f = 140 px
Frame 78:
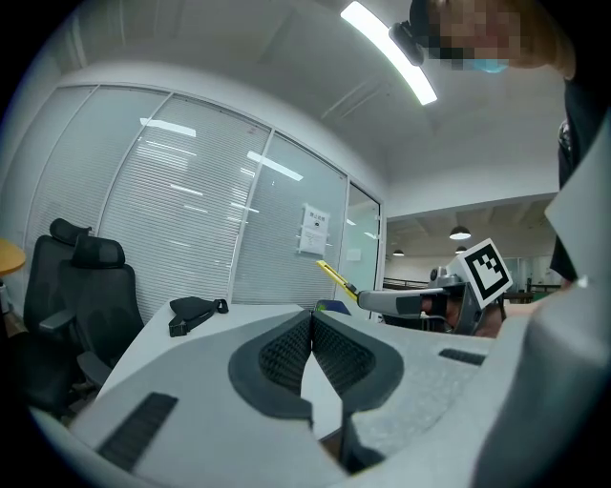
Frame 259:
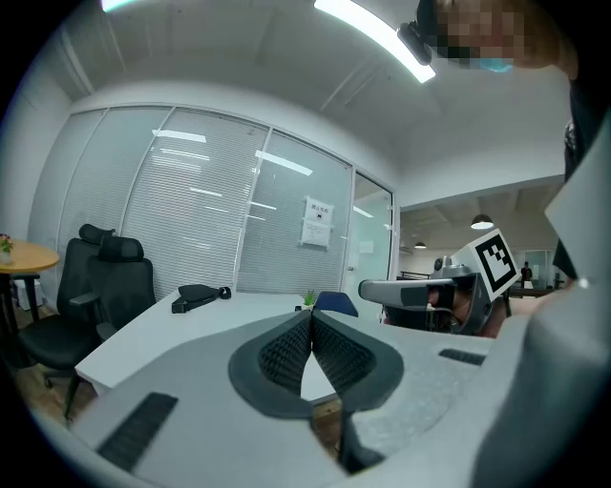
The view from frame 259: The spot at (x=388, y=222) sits 1.98 meters from the camera.
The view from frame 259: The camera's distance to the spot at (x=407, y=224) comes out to 4.57 meters.
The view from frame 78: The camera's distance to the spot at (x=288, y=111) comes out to 1.28 meters.
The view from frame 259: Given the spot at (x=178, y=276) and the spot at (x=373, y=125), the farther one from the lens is the spot at (x=373, y=125).
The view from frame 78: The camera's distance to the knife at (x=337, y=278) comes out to 0.21 meters.
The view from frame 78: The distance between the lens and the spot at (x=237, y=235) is 1.01 meters.
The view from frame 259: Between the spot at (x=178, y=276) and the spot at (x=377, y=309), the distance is 2.33 meters.
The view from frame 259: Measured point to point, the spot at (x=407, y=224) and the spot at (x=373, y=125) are 3.95 meters apart.
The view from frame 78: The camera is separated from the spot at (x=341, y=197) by 1.66 meters.
